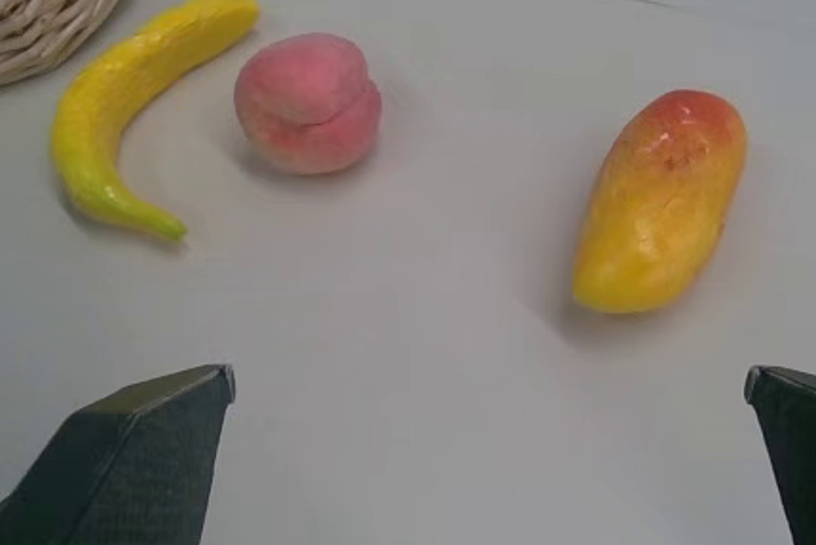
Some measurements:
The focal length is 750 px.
Operator: For this image, determine the depth of the banana at <133, 92>. Tell me briefly.
Robot: 34.4 centimeters, roughly.
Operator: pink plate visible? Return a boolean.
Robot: False
